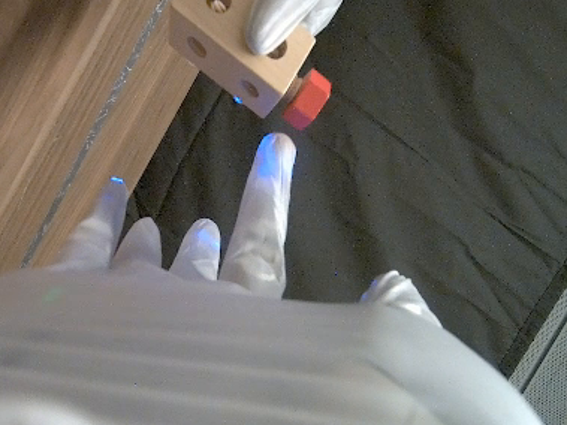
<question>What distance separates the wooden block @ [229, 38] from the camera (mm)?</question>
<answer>about 159 mm</answer>
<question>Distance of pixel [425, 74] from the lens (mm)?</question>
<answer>about 714 mm</answer>
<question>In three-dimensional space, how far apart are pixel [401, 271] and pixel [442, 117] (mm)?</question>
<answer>about 280 mm</answer>
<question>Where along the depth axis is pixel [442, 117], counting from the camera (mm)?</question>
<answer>about 719 mm</answer>
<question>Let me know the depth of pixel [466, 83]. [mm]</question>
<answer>about 729 mm</answer>
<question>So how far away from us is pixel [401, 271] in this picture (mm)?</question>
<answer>about 697 mm</answer>
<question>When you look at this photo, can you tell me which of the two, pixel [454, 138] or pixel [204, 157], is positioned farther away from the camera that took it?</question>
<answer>pixel [454, 138]</answer>
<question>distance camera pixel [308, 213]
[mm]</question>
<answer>about 664 mm</answer>
